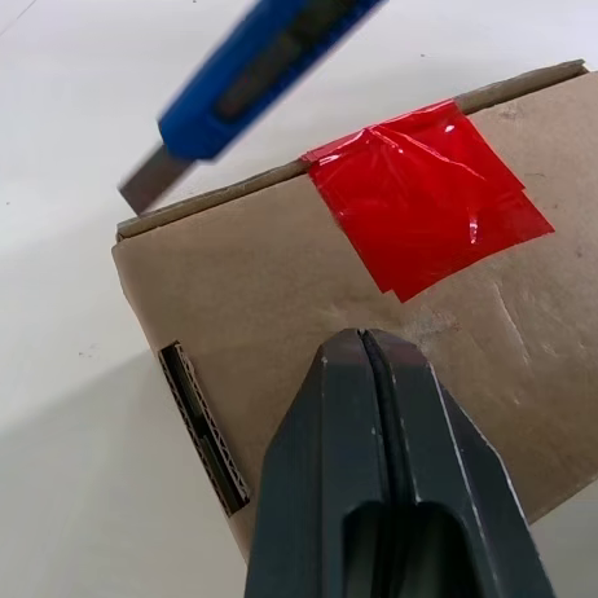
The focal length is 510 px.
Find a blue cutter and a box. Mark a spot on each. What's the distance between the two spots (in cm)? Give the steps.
Blue cutter: at (285, 35), depth ≈ 10.2 cm
Box: at (593, 333), depth ≈ 10.9 cm
Gap in the image plane ≈ 8.9 cm
Depth gap = 10.9 - 10.2 = 0.7 cm
Distance = √(gap in the image plane² + depth gap²) = √(8.9² + 0.7²) = 8.9 cm
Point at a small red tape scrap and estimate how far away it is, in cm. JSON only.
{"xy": [418, 190], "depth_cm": 12.3}
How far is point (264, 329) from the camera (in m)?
0.104
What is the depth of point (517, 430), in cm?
9.8
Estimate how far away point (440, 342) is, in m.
0.107
